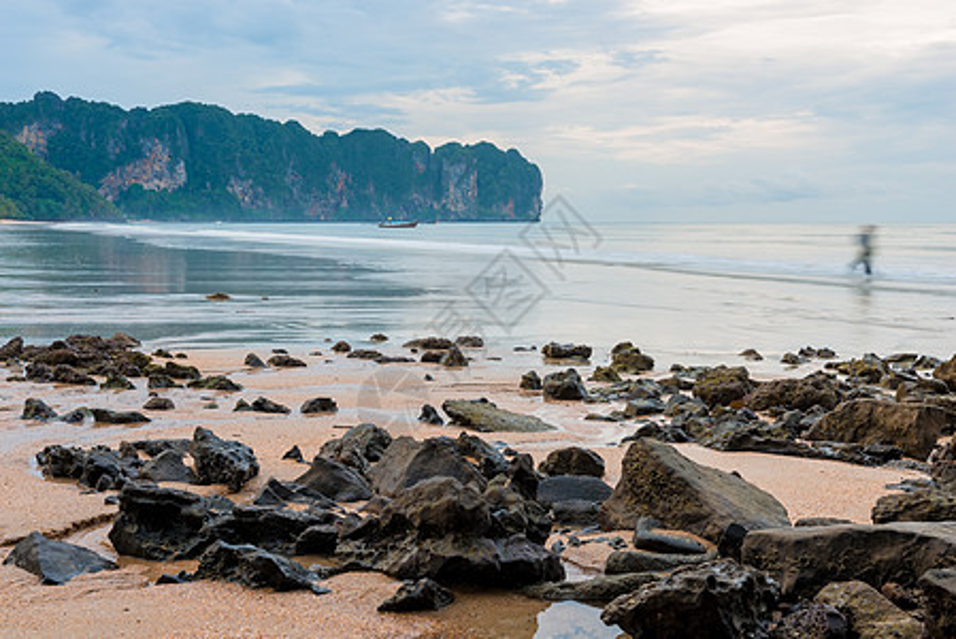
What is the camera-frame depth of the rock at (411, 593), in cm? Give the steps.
Edge pixels: (378, 606), (454, 600)
Real span across the line of sight: about 31.0 cm
Apparent span = sqrt((454 - 378)^2 + (606 - 600)^2) = 76 px
Focal length: about 880 px
Distance from the camera = focal length * real span / apparent span = 880 * 31.0 / 76 = 358.9 cm
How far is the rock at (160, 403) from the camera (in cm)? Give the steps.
Edge pixels: (142, 405), (175, 405)
Real span across the line of sight: about 30.4 cm
Apparent span = 175 - 142 = 33 px
Distance from the camera = focal length * real span / apparent span = 880 * 30.4 / 33 = 810.7 cm
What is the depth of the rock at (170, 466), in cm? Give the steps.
Edge pixels: (139, 476), (195, 477)
Real span across the line of sight: about 35.6 cm
Apparent span = sqrt((195 - 139)^2 + (477 - 476)^2) = 56 px
Distance from the camera = focal length * real span / apparent span = 880 * 35.6 / 56 = 559.4 cm
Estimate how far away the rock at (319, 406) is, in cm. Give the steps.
Edge pixels: (299, 408), (337, 405)
Real span across the line of sight: about 35.9 cm
Apparent span = sqrt((337 - 299)^2 + (408 - 405)^2) = 38 px
Distance from the camera = focal length * real span / apparent span = 880 * 35.9 / 38 = 831.4 cm
